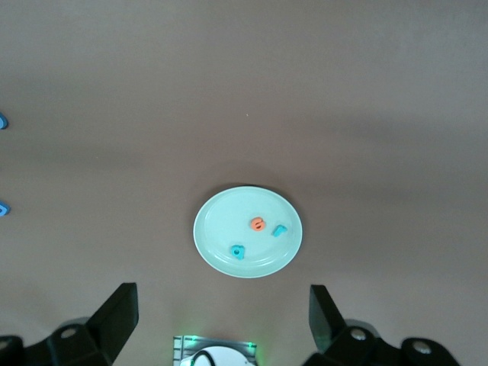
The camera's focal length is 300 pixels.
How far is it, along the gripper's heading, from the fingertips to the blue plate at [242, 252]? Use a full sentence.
In the pointing direction, the distance still to close between the jaws and the blue plate at [242, 252] is 39.7 cm.
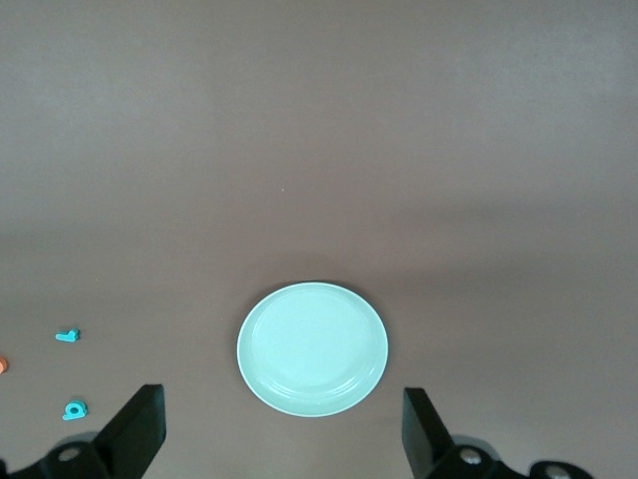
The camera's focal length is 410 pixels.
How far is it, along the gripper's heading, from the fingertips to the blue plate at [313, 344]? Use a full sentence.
In the pointing direction, the distance still to close between the jaws and the blue plate at [313, 344] is 37.7 cm.
